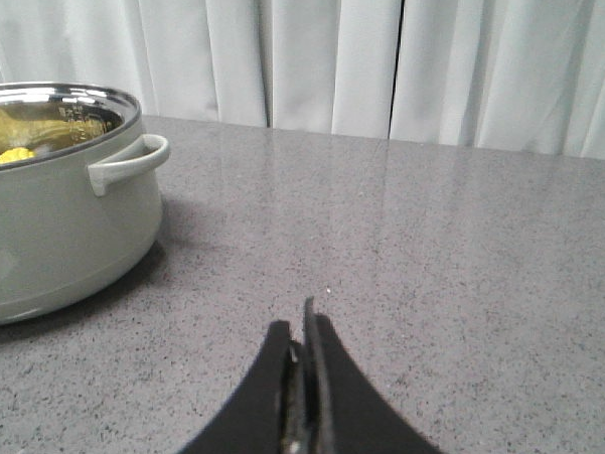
Q: I want to know how far point <263, 276> is from point <443, 450>. [inches] Tell me briefly.
A: ~8.2 inches
Q: Identify whichever of point <589, 191> and point <263, 276> lies farther from the camera. Answer in a sentence.
A: It would be point <589, 191>.
Q: camera-to-point <402, 321> minus camera-to-point <422, 381> (inches)? Tell me briefly.
A: Roughly 2.1 inches farther from the camera.
Q: Say the depth of point <570, 142>. [inches] Tell me briefly.
A: Estimated at 27.8 inches.
